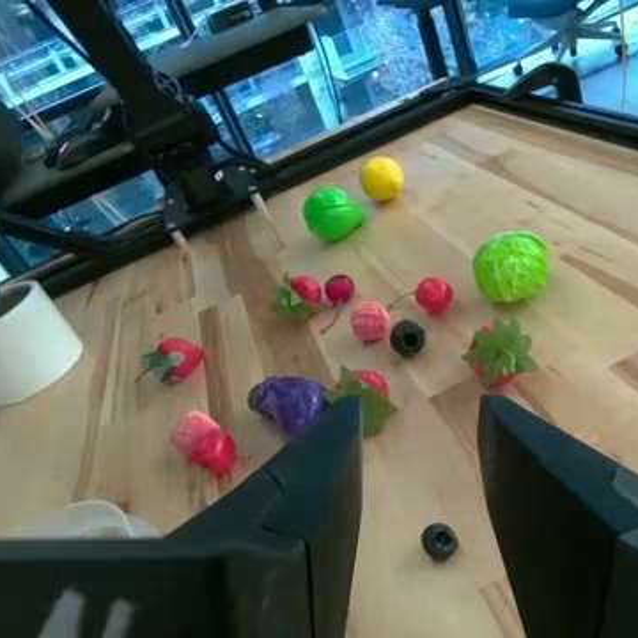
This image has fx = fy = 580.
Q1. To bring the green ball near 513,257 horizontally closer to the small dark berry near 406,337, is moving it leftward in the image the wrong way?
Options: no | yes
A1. no

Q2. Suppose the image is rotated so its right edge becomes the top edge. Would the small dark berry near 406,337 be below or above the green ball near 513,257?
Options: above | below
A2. below

